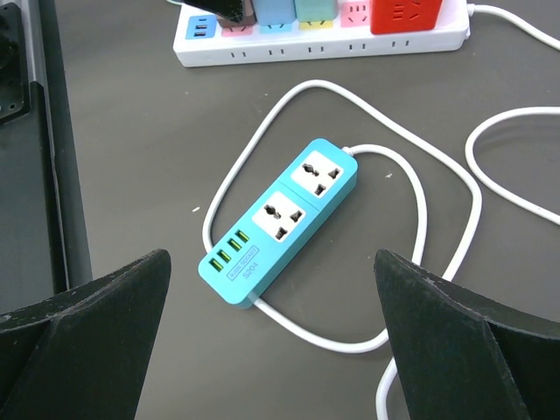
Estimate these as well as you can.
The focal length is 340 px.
Which way should the red adapter slide to reach the nearer side edge of the photo, right or left?
Answer:
Right.
A puck slides from the red adapter horizontally toward the right border of the image. Will it go over the image's central vertical line?
Answer:
No.
